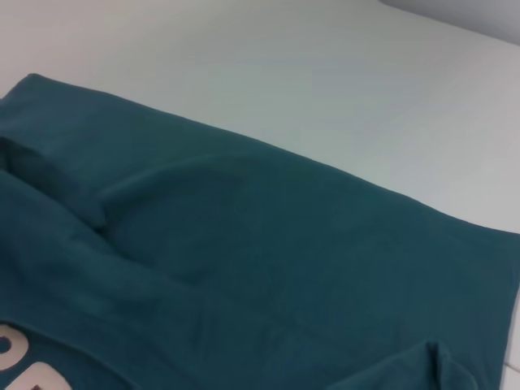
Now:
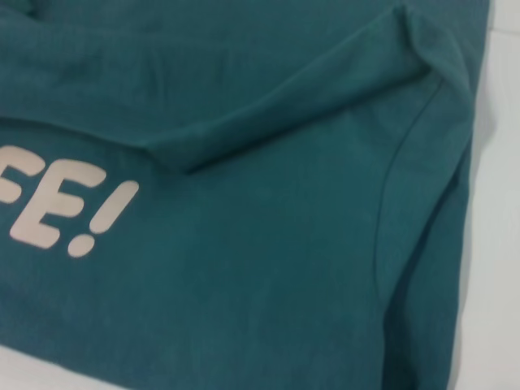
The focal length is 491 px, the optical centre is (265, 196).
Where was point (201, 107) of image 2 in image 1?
[234, 379]
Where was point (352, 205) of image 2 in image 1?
out of view
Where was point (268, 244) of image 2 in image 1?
out of view
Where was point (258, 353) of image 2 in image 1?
out of view
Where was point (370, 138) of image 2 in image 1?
out of view
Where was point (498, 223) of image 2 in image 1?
out of view
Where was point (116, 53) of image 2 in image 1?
[170, 295]
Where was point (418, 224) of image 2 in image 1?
out of view
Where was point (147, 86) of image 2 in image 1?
[189, 339]
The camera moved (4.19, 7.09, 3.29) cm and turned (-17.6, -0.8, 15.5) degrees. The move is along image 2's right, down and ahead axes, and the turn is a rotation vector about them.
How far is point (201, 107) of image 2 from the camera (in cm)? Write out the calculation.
Match in image 1: (234, 379)
Lens distortion: small
With the camera's turn undone = (234, 379) rotated by (17.6, 0.8, -15.5) degrees = (270, 223)
Disparity in y = 223 − 107 = 116 px
Pixels from centre = 223 − 196 = 27 px
Depth = (focal length × move down − pixels from centre × move ahead) / disparity = (491 × 7.09 − 27 × 3.29) / 116 = (3481.19 − 88.83) / 116 = 3392.36 / 116 = 29.2 cm
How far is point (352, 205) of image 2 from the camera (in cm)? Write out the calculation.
Match in image 1: out of view, so can't triangulate
Estimated depth ≈ 25.7 cm
